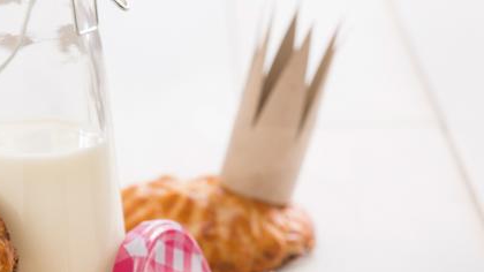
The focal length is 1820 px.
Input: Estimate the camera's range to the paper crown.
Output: Around 98.2 cm
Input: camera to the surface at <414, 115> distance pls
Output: Around 122.9 cm
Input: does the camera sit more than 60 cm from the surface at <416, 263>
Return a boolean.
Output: True
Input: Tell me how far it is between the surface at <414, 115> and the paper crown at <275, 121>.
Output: Around 27.4 cm
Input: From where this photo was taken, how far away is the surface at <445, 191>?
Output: Around 108.3 cm
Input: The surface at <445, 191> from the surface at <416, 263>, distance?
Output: Around 12.2 cm
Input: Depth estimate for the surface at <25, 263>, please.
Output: Around 73.0 cm
